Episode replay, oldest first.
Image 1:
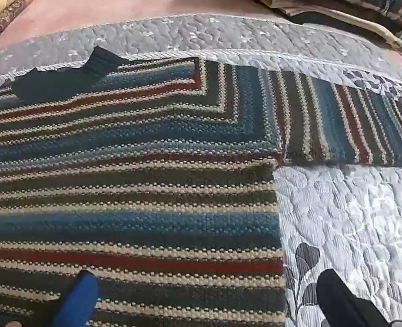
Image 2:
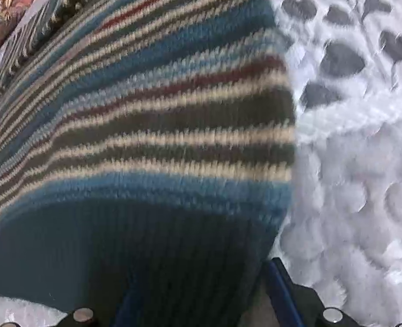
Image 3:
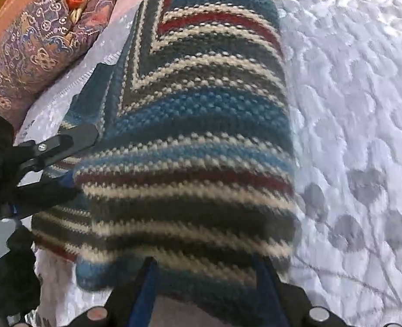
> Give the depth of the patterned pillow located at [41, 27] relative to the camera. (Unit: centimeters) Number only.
42.9
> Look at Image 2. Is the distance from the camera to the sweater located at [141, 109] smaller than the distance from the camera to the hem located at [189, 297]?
No.
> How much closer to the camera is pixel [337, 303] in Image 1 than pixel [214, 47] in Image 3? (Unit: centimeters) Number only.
7.1
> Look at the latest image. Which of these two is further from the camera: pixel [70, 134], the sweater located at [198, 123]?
pixel [70, 134]
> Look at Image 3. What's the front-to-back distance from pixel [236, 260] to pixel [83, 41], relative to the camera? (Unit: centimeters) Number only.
35.7
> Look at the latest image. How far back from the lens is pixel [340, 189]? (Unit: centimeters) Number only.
14.9
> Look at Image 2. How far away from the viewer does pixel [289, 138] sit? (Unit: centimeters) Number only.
12.4
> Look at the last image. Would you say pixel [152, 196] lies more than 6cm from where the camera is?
Yes.
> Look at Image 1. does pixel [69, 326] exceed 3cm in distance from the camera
Yes.
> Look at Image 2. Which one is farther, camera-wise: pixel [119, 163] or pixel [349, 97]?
pixel [119, 163]
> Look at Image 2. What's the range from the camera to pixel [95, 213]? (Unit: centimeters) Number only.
17.9
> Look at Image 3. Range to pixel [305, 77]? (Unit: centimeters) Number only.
19.1
